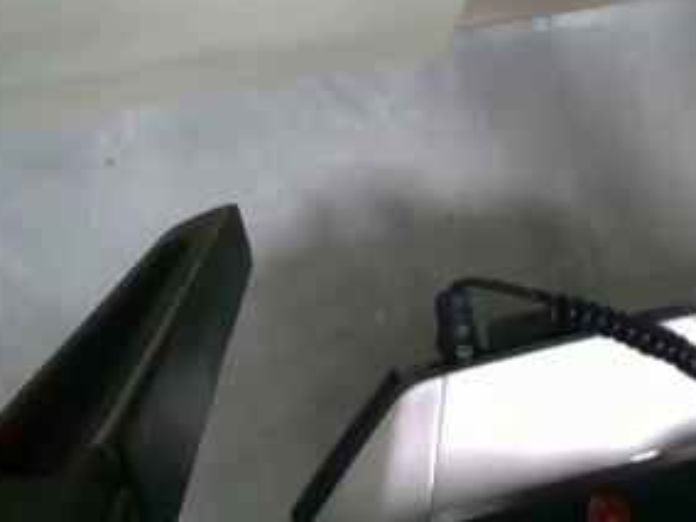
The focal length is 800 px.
1. camera to pixel x=99, y=23 distance pls
0.389 m
2. Is the distance from the camera to pixel x=427, y=442 smaller than the distance from the camera to pixel x=87, y=192? True or false?
true
3. I want the one farther from the camera, pixel x=393, y=170 or pixel x=596, y=310.
pixel x=393, y=170
4. How much distance separates the camera from pixel x=133, y=172?
0.728 m
5. Report the depth value at pixel x=665, y=292.
0.723 m
6. Can you measure pixel x=99, y=23 to pixel x=665, y=292?
0.549 m
7. Estimate how far pixel x=393, y=170 lies from pixel x=133, y=172 in the physical scene.
0.222 m
